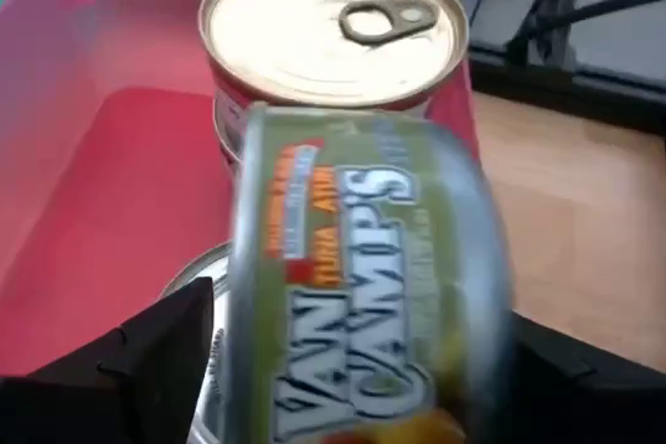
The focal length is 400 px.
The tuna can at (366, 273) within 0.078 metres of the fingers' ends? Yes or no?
Yes
